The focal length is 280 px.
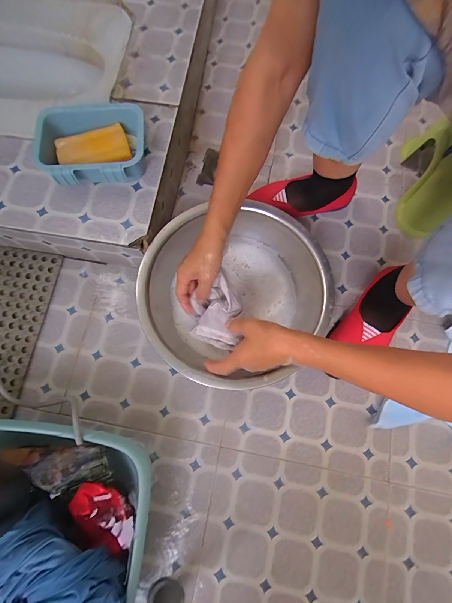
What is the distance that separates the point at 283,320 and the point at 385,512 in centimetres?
36.5

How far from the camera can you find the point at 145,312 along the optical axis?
17.93 inches

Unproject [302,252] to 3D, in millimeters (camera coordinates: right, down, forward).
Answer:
(142, -92, 520)

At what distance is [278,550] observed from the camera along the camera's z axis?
0.458 meters

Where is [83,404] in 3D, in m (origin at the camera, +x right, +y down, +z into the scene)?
(-0.260, 0.187, 0.508)

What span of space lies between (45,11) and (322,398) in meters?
0.962

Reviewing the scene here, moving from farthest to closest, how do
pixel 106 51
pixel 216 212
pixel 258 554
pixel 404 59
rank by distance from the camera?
1. pixel 106 51
2. pixel 258 554
3. pixel 216 212
4. pixel 404 59

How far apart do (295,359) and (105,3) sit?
2.707ft

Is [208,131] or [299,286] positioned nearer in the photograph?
[299,286]

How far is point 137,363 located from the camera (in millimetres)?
533

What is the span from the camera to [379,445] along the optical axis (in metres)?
0.500

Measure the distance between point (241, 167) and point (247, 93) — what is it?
85mm

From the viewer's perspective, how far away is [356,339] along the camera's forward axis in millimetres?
499

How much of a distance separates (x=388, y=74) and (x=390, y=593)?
0.700 m

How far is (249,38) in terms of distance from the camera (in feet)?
2.302

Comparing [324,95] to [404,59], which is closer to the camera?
[404,59]

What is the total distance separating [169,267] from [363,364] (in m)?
0.377

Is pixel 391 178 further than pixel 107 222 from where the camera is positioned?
Yes

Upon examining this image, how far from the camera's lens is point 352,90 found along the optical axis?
0.861ft

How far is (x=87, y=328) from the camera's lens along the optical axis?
546 mm

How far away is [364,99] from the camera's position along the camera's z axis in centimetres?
26.8

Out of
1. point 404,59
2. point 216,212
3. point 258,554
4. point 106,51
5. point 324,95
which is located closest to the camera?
point 404,59

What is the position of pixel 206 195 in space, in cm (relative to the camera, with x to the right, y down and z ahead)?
(-4.3, -23.3, 61.3)
